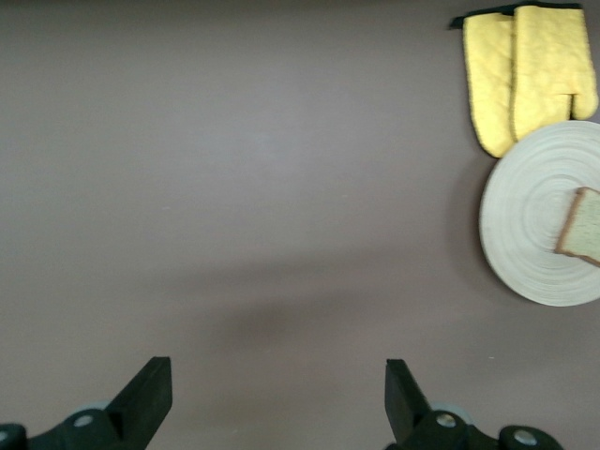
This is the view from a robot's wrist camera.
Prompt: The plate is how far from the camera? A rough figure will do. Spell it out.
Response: twenty-three inches

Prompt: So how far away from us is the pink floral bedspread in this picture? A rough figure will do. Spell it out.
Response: pink floral bedspread not found

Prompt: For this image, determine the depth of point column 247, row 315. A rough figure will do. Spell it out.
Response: twenty-three inches

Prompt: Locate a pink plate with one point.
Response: can't see any pink plate

